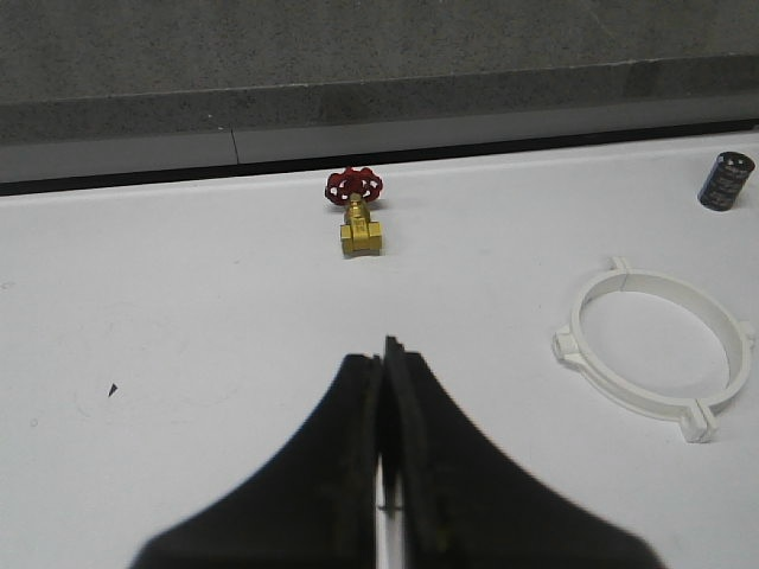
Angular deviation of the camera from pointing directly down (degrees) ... 41
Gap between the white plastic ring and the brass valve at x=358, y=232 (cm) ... 15.9
